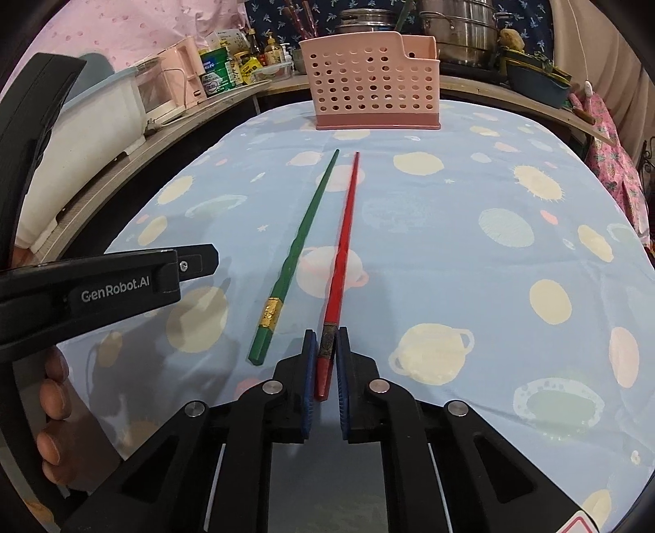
Prompt: Does point column 139, row 253 appear closer to the camera than point column 486, row 222 in this picture?
Response: yep

Prompt: Please tell me whether point column 254, row 150 or point column 216, row 206 is farther from the camera.
Response: point column 254, row 150

Prompt: Is point column 459, row 136 more remote from the camera than point column 255, row 338?
Response: yep

